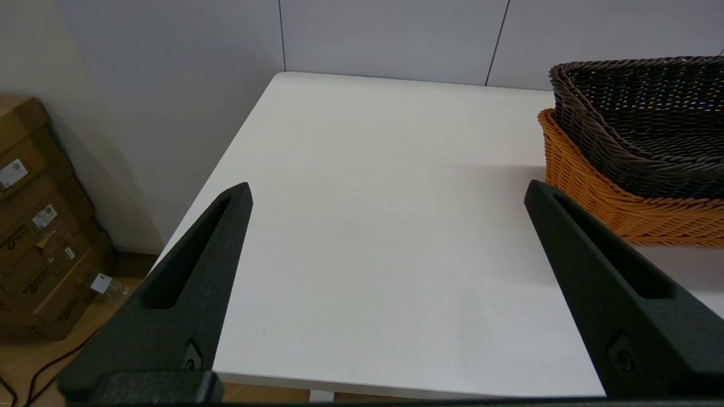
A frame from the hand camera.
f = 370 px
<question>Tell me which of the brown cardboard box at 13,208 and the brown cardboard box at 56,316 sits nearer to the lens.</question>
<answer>brown cardboard box at 13,208</answer>
